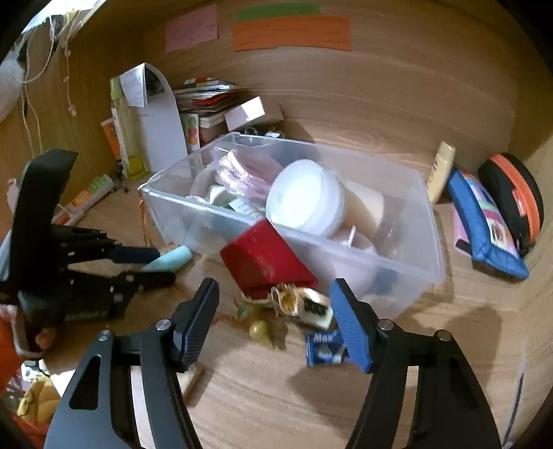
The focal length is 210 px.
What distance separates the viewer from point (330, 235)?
157mm

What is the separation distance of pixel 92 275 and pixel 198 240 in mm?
106

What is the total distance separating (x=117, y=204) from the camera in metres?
0.301

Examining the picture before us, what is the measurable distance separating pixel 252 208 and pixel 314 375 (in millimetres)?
146

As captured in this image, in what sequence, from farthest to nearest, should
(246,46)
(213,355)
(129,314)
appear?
(246,46) → (129,314) → (213,355)

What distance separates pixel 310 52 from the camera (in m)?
0.249

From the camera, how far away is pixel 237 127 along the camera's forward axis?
0.309 m

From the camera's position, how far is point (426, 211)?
0.151 metres

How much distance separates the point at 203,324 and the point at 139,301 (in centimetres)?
13.7

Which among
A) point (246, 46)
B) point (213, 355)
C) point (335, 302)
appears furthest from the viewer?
point (246, 46)

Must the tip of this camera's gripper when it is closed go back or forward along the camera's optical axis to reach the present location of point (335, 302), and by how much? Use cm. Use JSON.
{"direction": "back", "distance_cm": 2.6}

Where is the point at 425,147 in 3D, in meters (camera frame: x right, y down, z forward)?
(0.253, -0.136, 0.270)

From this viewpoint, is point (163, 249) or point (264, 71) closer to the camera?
point (163, 249)

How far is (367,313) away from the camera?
8.1cm

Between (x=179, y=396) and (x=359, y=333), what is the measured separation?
68mm

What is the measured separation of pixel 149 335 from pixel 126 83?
15.23 inches

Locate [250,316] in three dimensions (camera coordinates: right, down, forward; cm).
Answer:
(-1.7, 6.4, 14.8)

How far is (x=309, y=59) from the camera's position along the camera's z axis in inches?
10.17

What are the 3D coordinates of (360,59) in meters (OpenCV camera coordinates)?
(0.132, -0.260, 0.228)

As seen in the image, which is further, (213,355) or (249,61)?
(249,61)

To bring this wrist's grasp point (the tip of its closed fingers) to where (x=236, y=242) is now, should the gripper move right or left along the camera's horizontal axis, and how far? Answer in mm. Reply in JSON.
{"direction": "left", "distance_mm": 27}

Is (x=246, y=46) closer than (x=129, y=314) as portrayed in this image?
No

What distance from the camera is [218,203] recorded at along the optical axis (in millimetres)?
198

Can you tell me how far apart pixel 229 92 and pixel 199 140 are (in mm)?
93

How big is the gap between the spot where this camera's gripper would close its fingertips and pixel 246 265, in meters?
0.035

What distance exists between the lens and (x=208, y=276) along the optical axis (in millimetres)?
196

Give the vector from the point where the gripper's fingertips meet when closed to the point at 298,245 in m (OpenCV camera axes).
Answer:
(0.014, -0.027, 0.004)
